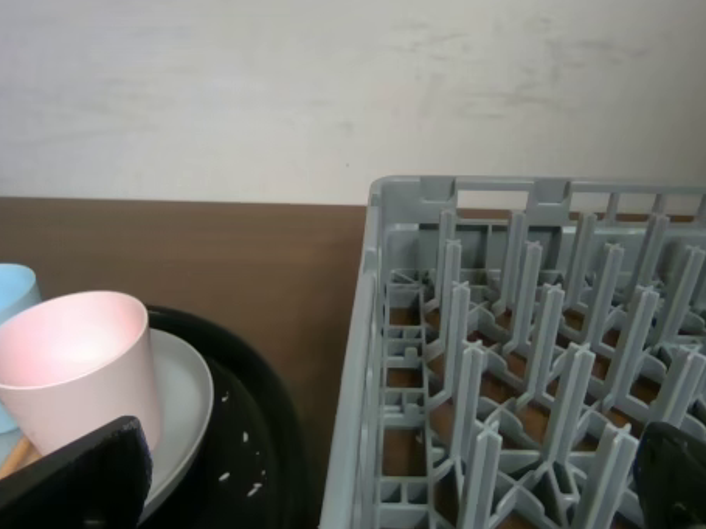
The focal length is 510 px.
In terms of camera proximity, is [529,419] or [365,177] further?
[365,177]

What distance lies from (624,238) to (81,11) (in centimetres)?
60.5

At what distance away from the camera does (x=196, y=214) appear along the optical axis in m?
0.618

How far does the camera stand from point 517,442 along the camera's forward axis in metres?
0.284

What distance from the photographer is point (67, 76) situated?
0.600m

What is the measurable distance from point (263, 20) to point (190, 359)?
1.250 feet

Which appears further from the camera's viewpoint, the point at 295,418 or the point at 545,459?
the point at 295,418

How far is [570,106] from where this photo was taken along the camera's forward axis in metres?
0.550

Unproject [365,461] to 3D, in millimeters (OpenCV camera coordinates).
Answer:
(5, 80, 205)

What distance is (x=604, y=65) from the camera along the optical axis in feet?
1.728

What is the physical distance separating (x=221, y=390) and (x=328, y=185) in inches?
13.39

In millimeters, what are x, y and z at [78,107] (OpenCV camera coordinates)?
(-326, -187, 616)

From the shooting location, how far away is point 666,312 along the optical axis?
14.21 inches

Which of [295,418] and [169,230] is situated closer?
[295,418]

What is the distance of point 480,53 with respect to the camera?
0.536 metres

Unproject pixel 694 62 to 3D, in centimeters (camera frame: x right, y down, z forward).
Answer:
(36.8, -21.7, 51.3)

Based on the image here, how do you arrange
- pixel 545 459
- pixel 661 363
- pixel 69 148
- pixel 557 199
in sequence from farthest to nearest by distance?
pixel 69 148 → pixel 557 199 → pixel 661 363 → pixel 545 459

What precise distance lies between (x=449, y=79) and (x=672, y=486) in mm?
534

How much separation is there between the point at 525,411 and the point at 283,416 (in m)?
0.150

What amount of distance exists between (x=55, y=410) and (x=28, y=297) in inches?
3.64

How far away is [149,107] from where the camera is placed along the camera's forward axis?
60.5cm

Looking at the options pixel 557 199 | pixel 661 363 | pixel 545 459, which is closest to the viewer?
pixel 545 459

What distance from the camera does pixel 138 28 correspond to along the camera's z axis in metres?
0.565
